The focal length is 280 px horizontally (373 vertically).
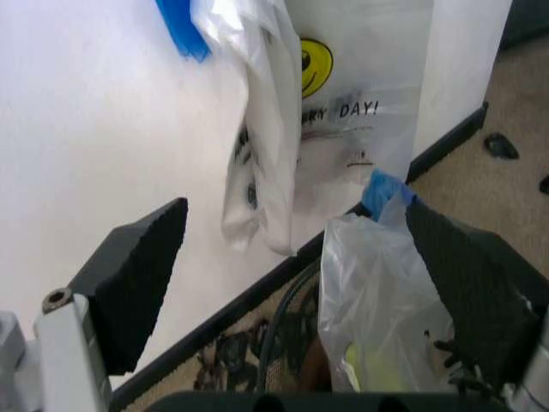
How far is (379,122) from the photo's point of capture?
384 mm

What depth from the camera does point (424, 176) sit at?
67.3cm

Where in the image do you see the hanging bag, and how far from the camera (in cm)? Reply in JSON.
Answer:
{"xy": [343, 112], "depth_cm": 38.4}

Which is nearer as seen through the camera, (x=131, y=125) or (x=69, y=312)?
(x=69, y=312)

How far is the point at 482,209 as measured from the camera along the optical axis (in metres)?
0.60

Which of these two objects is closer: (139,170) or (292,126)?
(292,126)

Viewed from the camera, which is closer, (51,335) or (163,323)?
(51,335)

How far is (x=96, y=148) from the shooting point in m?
0.32

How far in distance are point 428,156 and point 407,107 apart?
35.5 cm

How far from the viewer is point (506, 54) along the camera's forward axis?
82.6 cm

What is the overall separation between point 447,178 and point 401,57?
1.384 feet

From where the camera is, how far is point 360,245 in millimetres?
302

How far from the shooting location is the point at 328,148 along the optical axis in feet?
1.37

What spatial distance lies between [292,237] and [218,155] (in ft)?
0.74

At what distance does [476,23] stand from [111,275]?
68.2 cm

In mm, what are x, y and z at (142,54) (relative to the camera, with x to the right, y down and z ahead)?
(-137, -122, 294)

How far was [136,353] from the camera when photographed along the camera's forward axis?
8.7cm

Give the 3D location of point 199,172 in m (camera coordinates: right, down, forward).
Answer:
(-0.102, -0.038, 0.394)
